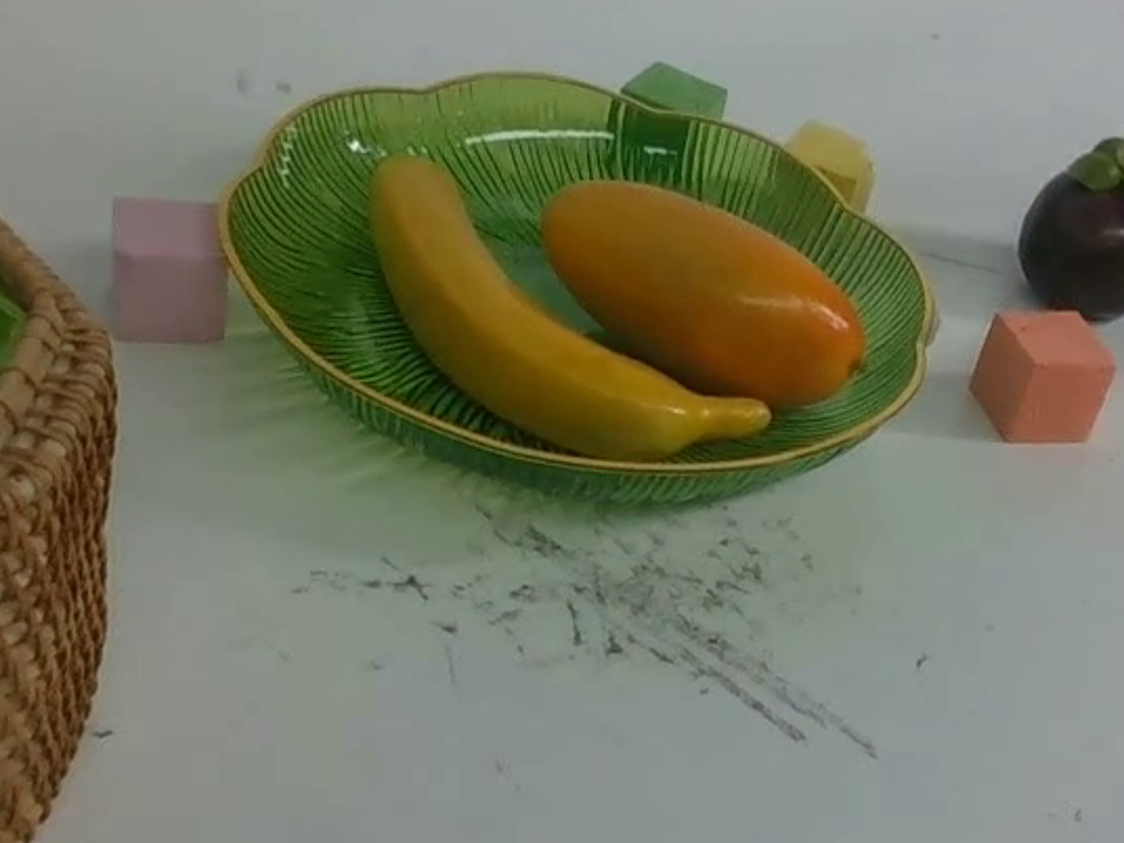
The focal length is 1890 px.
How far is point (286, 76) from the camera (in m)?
0.802
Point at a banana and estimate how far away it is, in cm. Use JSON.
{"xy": [556, 382], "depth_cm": 59.5}
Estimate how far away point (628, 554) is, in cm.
60.6
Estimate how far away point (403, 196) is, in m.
0.649
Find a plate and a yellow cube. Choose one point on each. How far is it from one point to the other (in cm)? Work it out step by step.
Plate: pixel (529, 131), depth ≈ 73.0 cm
Yellow cube: pixel (827, 147), depth ≈ 76.2 cm
Gap in the image plane ≈ 11.8 cm
Depth gap = 76.2 - 73.0 = 3.2 cm
Distance = sqrt(gap in the image plane^2 + depth gap^2) = sqrt(11.8^2 + 3.2^2) = 12.2 cm
